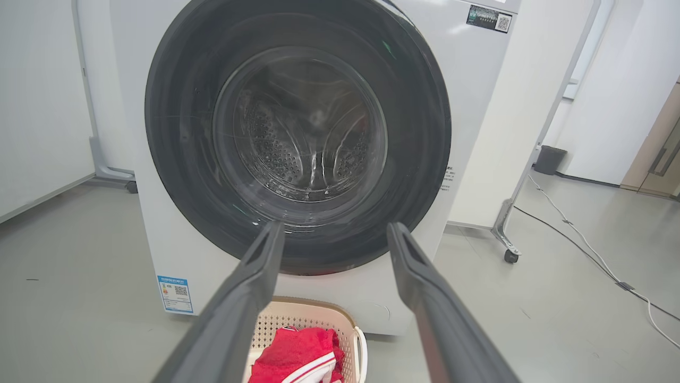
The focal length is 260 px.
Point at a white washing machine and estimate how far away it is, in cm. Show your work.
Location: (305, 102)
Endpoints: (135, 167), (465, 167)
Size in the image = 465 − 135 = 330 px
Actual size ≈ 55.6 cm
Distance from the camera = focal length × actual size / size in the image = 260 × 55.6 / 330 = 43.8 cm
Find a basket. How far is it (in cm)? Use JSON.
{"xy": [289, 311], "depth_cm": 52.3}
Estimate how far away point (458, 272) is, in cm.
92.8
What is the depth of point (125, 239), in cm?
80.6
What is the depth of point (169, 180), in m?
0.412
